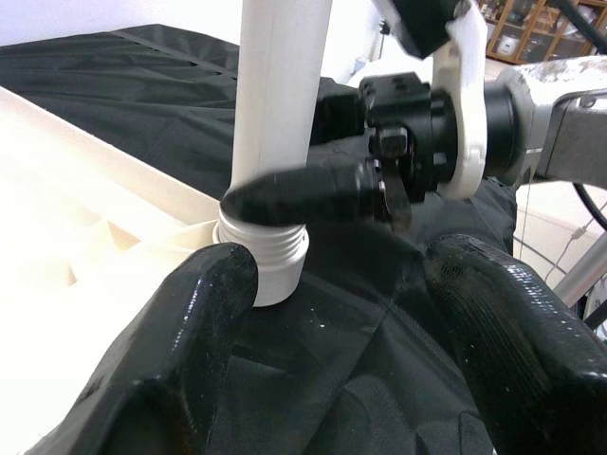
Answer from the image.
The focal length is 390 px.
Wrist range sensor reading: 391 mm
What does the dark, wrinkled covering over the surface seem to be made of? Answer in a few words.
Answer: Black fabric or plastic sheeting
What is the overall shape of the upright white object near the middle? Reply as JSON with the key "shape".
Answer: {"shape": "cylinder"}
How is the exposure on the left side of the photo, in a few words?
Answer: Very bright and overexposed
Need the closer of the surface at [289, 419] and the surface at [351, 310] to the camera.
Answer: The surface at [289, 419].
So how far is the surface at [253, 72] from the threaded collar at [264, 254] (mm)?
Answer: Approximately 85 millimetres.
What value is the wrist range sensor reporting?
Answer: The wrist range sensor is reporting 391 mm.
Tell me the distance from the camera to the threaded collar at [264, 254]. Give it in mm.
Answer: Approximately 194 millimetres.
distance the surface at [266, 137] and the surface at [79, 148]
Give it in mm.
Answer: Approximately 178 millimetres.
